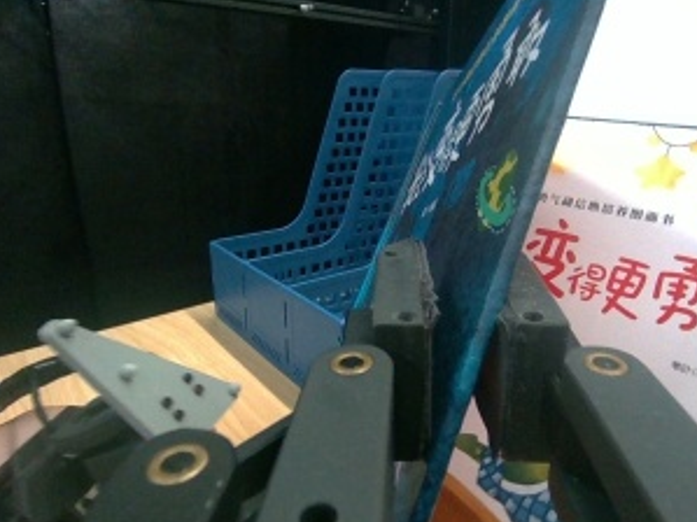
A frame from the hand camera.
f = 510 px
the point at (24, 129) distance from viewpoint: 1.061 m.
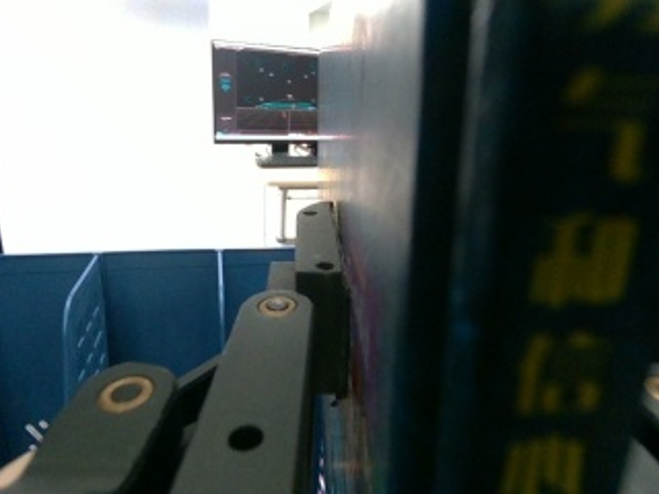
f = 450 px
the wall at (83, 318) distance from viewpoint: 0.265 m.
